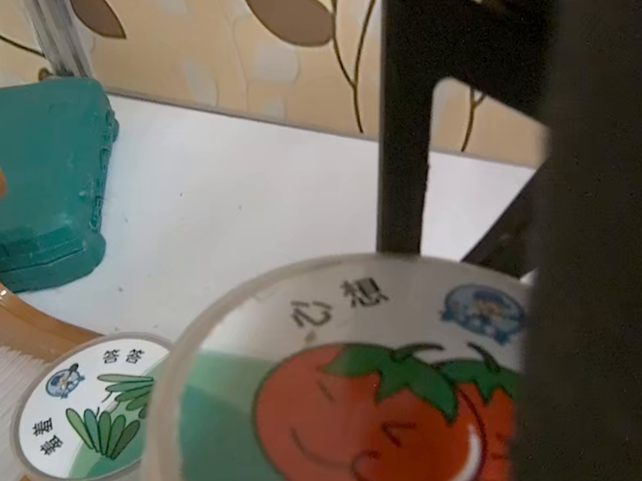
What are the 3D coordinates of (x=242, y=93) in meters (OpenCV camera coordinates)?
(-0.094, -0.173, 0.749)

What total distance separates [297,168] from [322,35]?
176mm

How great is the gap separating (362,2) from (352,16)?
0.020m

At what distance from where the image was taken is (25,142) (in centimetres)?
52.2

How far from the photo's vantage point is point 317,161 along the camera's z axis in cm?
57.1

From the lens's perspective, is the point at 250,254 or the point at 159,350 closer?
the point at 159,350

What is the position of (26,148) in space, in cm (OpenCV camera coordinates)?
(-24.4, -7.0, 51.5)

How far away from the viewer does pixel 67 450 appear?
0.259 m

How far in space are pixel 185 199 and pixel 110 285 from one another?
0.112 metres

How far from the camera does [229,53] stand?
722 millimetres

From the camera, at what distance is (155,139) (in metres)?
0.623

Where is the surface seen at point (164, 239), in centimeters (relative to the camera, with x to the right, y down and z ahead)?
(-13.1, 0.2, 50.2)

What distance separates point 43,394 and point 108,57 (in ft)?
2.052

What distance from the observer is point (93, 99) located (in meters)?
0.594

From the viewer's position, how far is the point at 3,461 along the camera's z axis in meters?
0.355

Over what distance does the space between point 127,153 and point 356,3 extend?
281 mm

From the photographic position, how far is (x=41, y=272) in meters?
0.458

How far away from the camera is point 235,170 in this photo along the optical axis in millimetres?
570

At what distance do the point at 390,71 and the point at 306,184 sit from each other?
438mm
